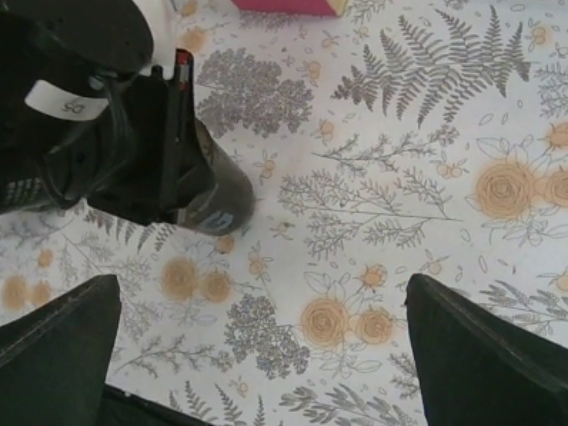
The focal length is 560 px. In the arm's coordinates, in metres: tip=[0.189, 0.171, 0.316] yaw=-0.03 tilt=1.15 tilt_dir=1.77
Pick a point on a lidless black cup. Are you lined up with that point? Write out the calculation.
Lidless black cup: pixel (223, 210)
Where the gripper would land if lowered vertically: (446, 326)
Offset right in the picture ≈ -0.155 m
Offset up in the picture ≈ 0.089 m
Picture right, in the arm's axes = (cos(yaw), sin(yaw)) = (cos(-0.03), sin(-0.03)) = (1.000, -0.030)
Picture up, in the arm's axes = (-sin(yaw), cos(yaw)) = (0.030, 1.000)
Move = offset right × picture right + offset up × picture up = -0.155 × (1.000, -0.030) + 0.089 × (0.030, 1.000) = (-0.152, 0.094) m
Goal = tip + move = (0.189, 0.171) + (-0.152, 0.094) = (0.037, 0.265) m
Distance to move = √((-0.152)² + 0.094²) = 0.179 m
Lined up (within 0.02 m)? 0.179 ≥ 0.02, so no
